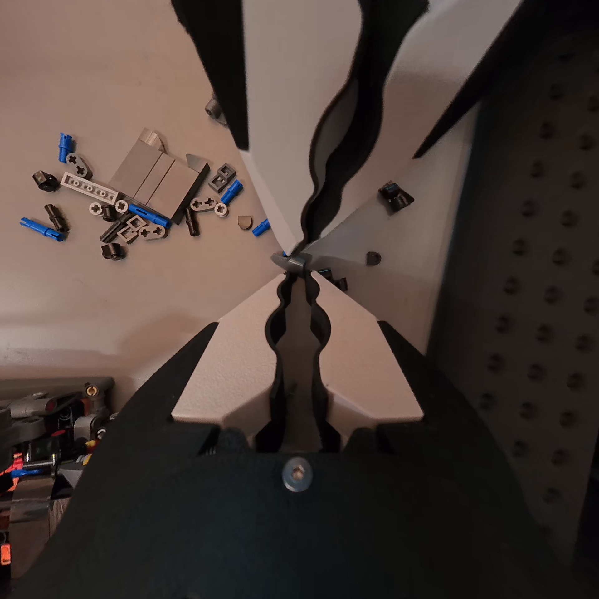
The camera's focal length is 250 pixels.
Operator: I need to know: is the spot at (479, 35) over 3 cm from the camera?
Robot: yep
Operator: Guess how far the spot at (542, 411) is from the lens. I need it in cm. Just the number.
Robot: 14
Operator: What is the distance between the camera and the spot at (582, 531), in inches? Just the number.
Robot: 6
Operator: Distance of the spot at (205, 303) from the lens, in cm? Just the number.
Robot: 15
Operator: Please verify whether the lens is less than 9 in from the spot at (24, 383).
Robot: yep
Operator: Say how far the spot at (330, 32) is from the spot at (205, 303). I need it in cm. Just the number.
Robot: 13
